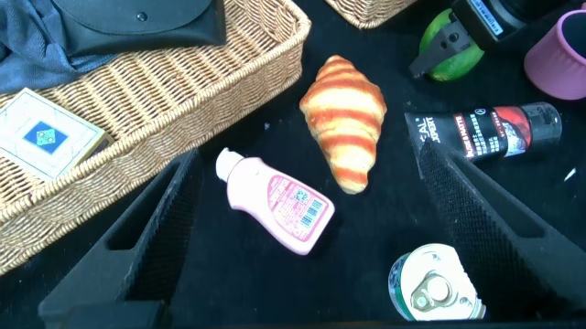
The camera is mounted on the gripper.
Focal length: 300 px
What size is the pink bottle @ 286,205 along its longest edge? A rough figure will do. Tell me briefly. close to 4 inches
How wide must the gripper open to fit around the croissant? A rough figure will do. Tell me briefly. I'd put it at 3 inches.
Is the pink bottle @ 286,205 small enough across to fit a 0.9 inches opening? nope
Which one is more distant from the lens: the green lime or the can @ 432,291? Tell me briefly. I think the green lime.
